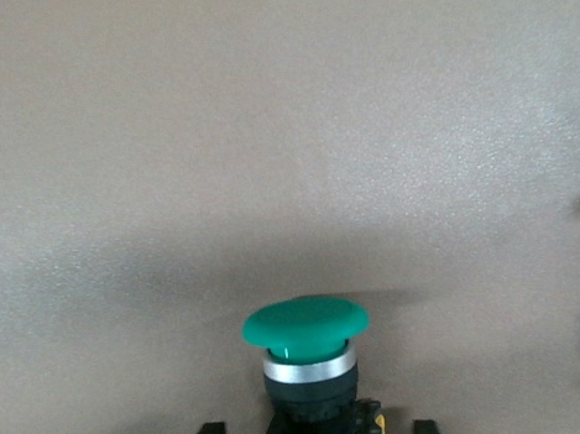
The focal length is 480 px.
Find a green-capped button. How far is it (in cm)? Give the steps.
Location: (304, 330)
Endpoints: (243, 330), (362, 330)
Apparent size = 362 − 243 = 119 px
Real size ≈ 3.5 cm
Depth = focal length × real size ÷ apparent size = 480 × 3.5 ÷ 119 = 14.1 cm
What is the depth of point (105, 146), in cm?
16.0
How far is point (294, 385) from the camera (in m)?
0.139
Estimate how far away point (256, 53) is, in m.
0.155
